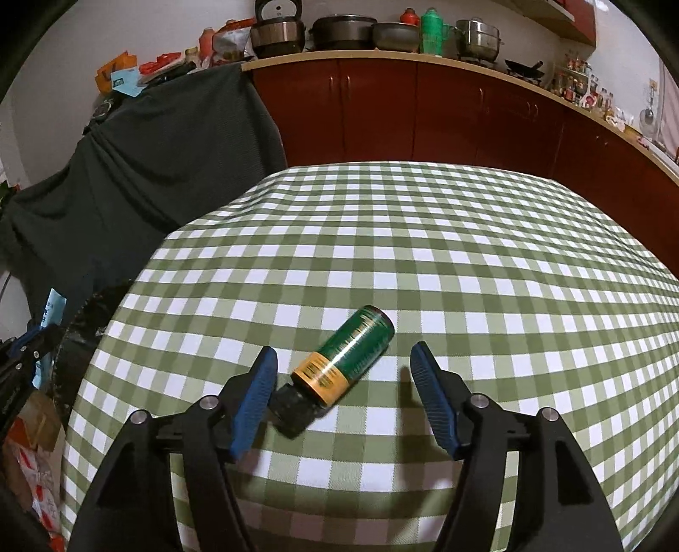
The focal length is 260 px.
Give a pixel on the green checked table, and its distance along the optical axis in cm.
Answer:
[424, 234], 20.1 cm

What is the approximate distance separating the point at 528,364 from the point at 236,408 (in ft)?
0.504

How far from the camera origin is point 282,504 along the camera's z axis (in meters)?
0.085

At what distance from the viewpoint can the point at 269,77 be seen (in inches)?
30.49

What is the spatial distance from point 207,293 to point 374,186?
0.220 meters

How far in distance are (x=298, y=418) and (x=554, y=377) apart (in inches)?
5.89

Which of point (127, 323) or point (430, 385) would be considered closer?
point (430, 385)

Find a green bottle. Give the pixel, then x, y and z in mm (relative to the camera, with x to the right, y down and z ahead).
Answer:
(361, 339), at (8, 25, 118)

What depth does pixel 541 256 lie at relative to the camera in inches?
7.14

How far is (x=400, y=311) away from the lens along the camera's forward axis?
15.0cm

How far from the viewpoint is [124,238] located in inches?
38.36

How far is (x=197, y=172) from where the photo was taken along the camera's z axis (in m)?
0.985

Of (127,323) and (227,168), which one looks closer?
(127,323)

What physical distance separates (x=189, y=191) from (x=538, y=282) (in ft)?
4.338

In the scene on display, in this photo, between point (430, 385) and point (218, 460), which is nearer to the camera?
point (218, 460)

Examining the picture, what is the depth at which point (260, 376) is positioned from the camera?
93mm

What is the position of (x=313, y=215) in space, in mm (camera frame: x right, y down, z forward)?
(-28, -67, 240)

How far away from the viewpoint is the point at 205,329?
0.473 feet

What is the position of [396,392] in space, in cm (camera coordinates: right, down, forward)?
(2.6, 5.3, 12.1)
